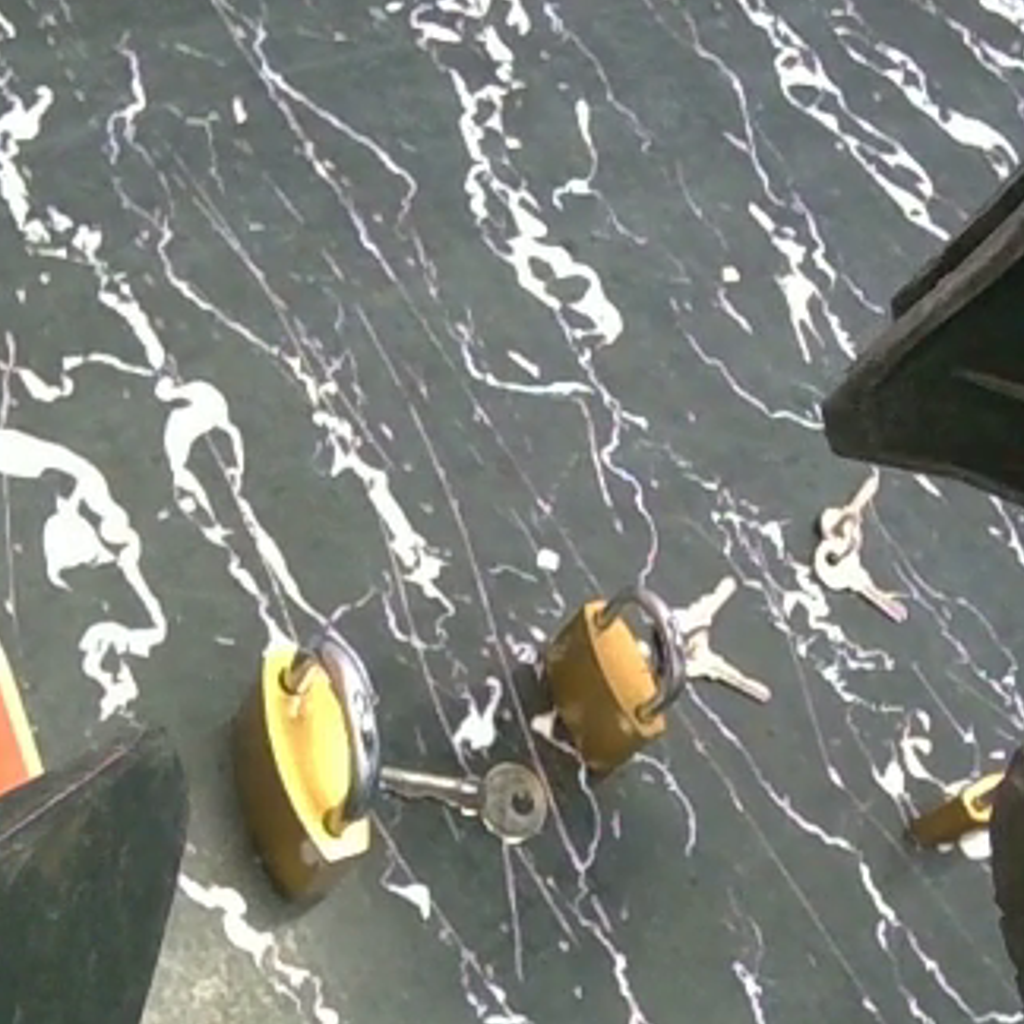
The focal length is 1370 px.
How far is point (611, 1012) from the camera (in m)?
0.332
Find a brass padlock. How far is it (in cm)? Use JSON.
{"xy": [617, 681], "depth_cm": 33.7}
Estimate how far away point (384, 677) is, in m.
0.347
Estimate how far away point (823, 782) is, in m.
0.385
